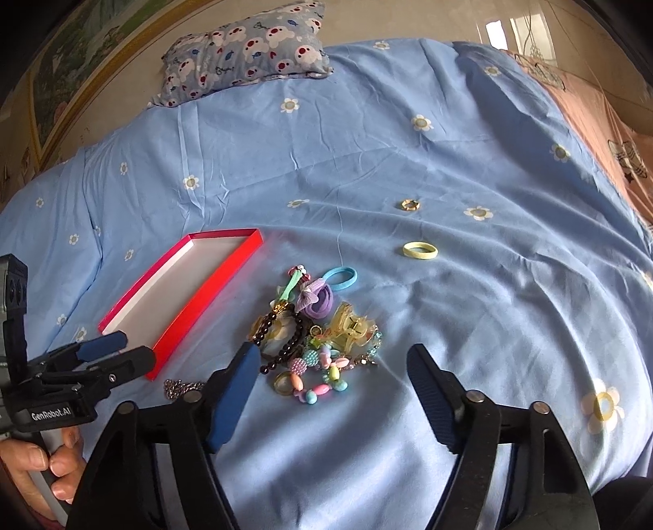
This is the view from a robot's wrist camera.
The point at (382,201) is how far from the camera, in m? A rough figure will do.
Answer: 0.41
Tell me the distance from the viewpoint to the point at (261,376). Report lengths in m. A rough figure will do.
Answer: 0.20
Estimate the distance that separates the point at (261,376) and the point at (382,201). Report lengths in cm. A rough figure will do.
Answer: 33
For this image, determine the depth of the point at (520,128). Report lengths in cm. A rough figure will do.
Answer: 35
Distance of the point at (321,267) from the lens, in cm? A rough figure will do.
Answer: 31
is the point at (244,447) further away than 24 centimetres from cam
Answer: no
